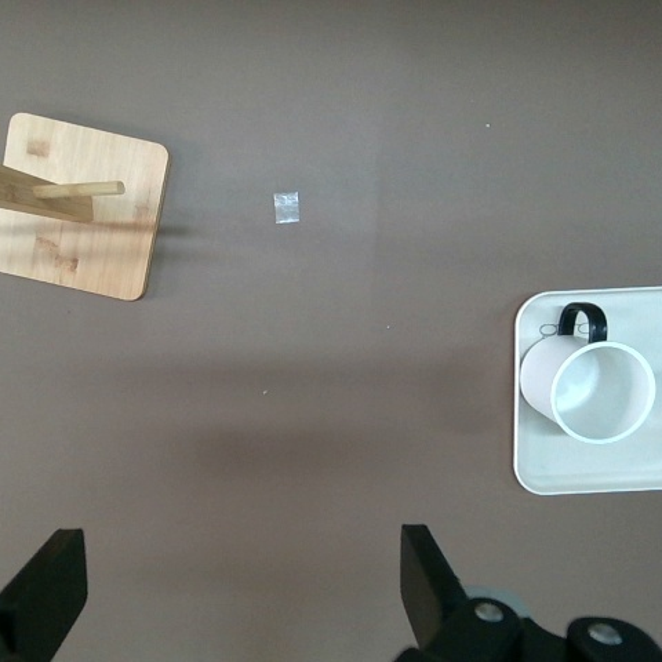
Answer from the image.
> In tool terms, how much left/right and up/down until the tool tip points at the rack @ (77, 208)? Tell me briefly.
17.9 centimeters left and 15.2 centimeters up, then it's aligned.
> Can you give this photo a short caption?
White mug on a tray across from a wooden stand
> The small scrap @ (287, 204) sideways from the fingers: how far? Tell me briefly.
Best guess: 1.7 centimeters right.
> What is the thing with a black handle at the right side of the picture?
A white mug
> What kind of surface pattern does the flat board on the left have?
It has a pale wood grain with a few darker brown patches.
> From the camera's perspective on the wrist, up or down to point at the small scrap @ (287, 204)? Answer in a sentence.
Camera frame says up.
